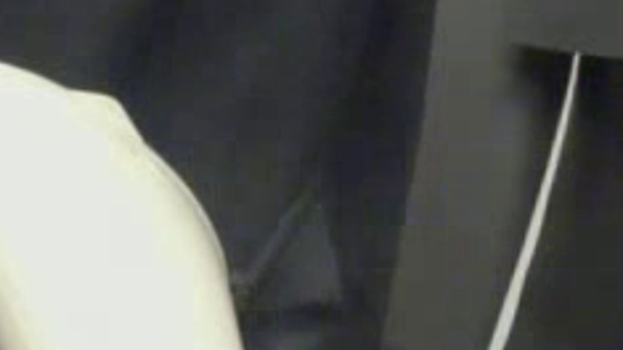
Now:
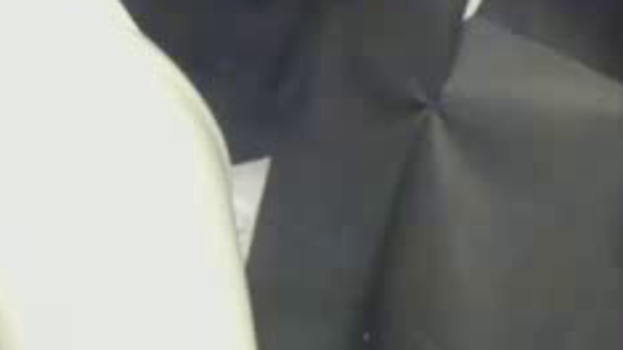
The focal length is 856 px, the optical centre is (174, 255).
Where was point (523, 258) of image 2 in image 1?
out of view
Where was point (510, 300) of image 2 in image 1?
out of view
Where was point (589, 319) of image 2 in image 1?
out of view
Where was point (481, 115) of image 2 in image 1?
out of view
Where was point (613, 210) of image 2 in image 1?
out of view
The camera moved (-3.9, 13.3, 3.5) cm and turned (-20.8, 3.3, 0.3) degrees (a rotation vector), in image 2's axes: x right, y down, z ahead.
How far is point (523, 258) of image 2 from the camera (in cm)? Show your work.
Match in image 1: out of view, so can't triangulate
Depth ~ 80.4 cm
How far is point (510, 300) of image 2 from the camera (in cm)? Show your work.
Match in image 1: out of view, so can't triangulate
Depth ~ 82.1 cm
